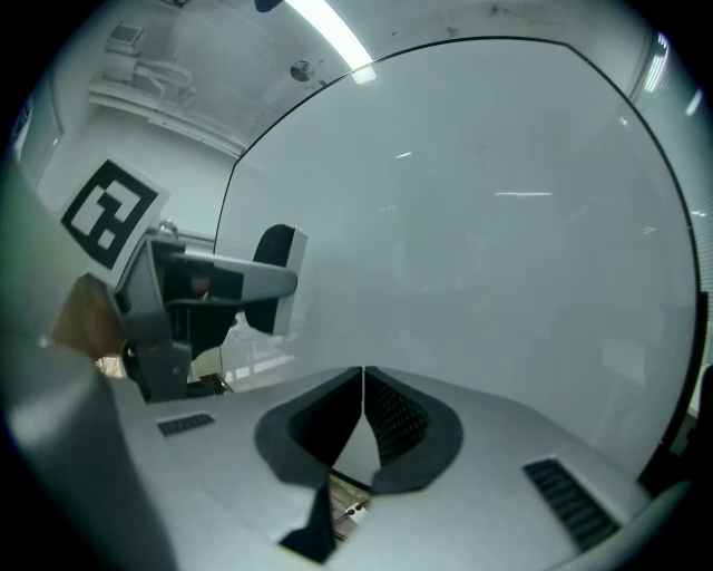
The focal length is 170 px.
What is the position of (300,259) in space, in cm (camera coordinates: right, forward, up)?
(-6.3, 16.9, 2.6)

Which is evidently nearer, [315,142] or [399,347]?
[399,347]

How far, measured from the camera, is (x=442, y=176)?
0.16 meters

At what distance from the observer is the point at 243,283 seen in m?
0.11

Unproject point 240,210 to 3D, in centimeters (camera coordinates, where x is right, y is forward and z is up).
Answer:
(-35.1, 40.9, 21.6)

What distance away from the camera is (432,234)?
0.16 meters

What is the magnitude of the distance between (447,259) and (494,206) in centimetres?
7.2

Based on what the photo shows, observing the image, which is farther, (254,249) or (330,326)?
(254,249)

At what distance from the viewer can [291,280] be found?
0.15 metres

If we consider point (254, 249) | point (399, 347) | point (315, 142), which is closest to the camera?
point (399, 347)

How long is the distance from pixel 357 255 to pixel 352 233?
3.1 centimetres

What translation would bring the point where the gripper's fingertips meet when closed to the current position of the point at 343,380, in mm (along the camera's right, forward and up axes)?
(-2, -21, -1)

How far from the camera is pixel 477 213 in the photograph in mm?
139

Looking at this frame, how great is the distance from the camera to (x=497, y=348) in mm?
123

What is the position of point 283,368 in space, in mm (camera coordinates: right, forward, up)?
(-133, 261, -147)

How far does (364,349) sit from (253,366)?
29.5cm

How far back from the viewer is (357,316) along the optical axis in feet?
0.64

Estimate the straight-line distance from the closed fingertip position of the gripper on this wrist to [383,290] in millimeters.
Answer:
94

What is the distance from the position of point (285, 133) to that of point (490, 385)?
63.4cm

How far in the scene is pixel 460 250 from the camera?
0.15 meters

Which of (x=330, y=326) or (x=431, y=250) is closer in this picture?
(x=431, y=250)

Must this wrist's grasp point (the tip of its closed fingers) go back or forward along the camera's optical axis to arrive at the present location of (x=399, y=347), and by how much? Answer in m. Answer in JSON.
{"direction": "forward", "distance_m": 0.062}

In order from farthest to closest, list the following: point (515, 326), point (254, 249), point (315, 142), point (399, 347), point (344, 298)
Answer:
point (254, 249) > point (315, 142) > point (344, 298) > point (399, 347) > point (515, 326)

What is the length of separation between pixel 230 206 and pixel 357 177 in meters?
0.53

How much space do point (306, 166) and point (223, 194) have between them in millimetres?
2308

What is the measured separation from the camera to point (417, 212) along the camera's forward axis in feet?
0.56

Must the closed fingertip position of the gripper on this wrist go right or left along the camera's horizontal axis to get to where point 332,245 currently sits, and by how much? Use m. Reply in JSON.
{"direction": "left", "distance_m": 0.030}
